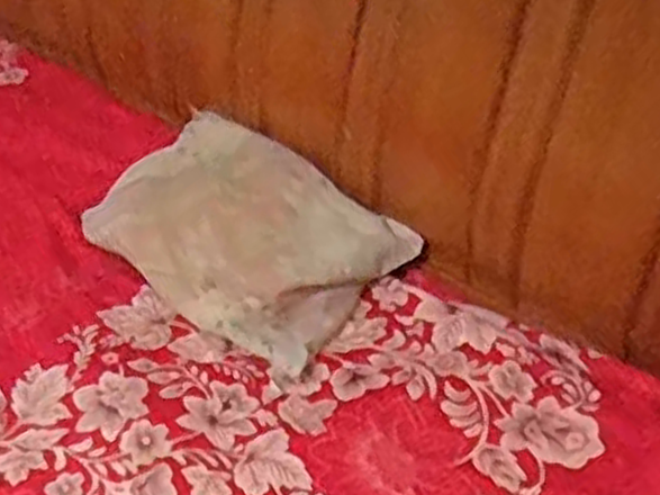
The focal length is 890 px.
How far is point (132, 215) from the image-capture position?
1.00 metres

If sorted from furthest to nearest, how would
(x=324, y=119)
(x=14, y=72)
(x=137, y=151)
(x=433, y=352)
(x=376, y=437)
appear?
(x=14, y=72) > (x=137, y=151) > (x=324, y=119) > (x=433, y=352) > (x=376, y=437)

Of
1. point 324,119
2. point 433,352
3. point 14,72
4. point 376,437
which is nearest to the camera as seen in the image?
point 376,437

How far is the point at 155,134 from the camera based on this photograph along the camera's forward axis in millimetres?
1190

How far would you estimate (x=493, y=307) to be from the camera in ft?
3.17

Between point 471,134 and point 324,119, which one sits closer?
point 471,134

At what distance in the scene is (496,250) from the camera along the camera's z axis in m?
0.94

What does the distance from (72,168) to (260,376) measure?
0.47 metres

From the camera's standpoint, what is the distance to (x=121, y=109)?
1.26 metres

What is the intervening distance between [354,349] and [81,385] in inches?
10.85

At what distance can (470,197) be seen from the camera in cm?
92.6

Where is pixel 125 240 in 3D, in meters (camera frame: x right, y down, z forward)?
(-0.229, -0.008, 0.992)

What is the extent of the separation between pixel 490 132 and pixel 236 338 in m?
0.33

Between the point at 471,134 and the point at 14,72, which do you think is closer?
the point at 471,134

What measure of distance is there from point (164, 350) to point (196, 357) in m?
0.03

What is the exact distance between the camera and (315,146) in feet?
3.44

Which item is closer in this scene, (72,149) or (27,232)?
(27,232)

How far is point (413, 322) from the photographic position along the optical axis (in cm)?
93.6

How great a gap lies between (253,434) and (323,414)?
0.07 meters

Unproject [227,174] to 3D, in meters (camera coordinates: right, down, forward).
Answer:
(-0.118, -0.083, 1.024)

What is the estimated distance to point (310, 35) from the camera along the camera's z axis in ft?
3.25

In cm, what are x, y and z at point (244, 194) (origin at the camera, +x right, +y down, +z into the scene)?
(-9.7, -6.0, 100.7)

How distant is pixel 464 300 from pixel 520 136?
20.2cm
